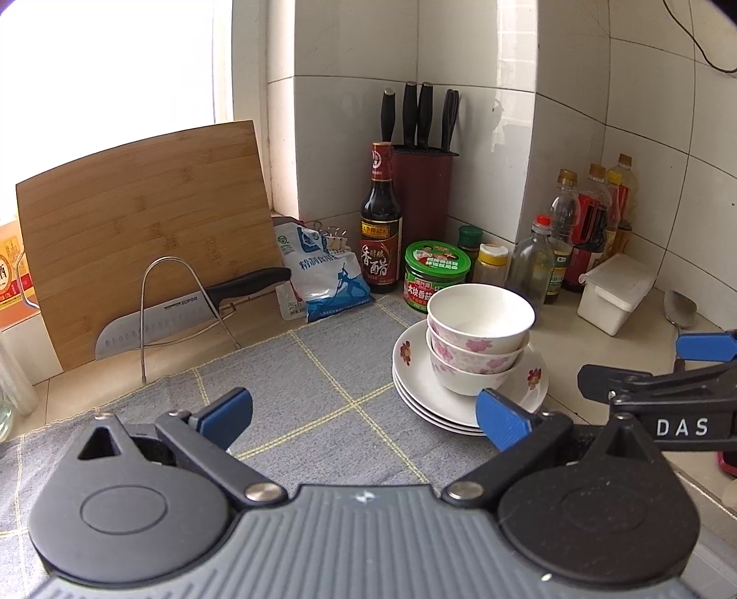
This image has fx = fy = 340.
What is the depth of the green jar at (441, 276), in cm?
52.6
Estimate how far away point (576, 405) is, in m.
0.365
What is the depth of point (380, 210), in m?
0.506
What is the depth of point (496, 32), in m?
0.371
